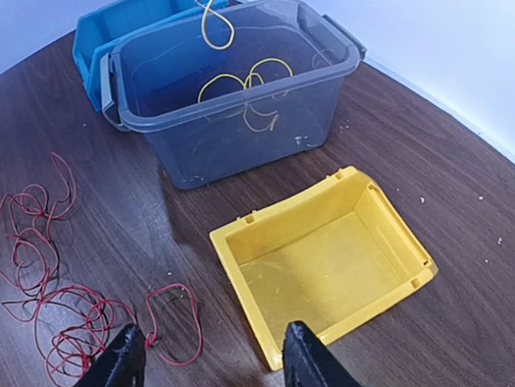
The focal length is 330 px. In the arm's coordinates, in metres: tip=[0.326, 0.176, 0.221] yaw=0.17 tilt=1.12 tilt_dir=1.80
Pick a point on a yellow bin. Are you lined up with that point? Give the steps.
Yellow bin: pixel (326, 257)
Spot straight below the gripper: (245, 376)
Error right in the picture ≈ 0.087 m
Error up in the picture ≈ 0.108 m
Picture right, in the arm's axes = (cos(yaw), sin(yaw)) = (cos(0.17), sin(0.17)) = (0.986, 0.169)
Picture up, in the arm's axes = (-sin(yaw), cos(yaw)) = (-0.169, 0.986)
Move = error right × picture right + error up × picture up = 0.087 × (0.986, 0.169) + 0.108 × (-0.169, 0.986) = (0.068, 0.121) m
Target = tip + move = (0.326, 0.176) + (0.068, 0.121) = (0.394, 0.297) m
Distance to move = √(0.068² + 0.121²) = 0.139 m
Lined up (within 0.02 m)? 0.139 ≥ 0.02, so no
